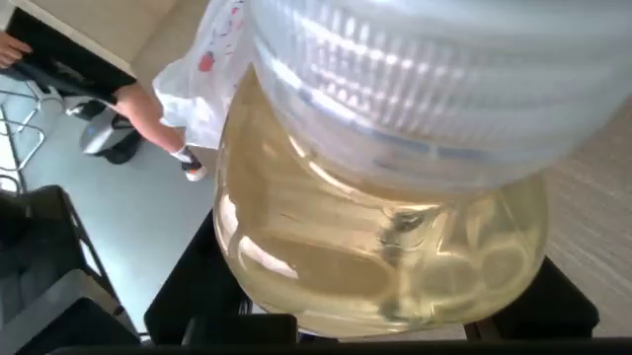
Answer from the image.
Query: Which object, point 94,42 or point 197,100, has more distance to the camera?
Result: Point 94,42.
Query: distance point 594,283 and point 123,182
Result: 200.6 centimeters.
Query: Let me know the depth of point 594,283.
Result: 23.7 centimeters.
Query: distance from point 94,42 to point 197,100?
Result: 42.5 centimeters.
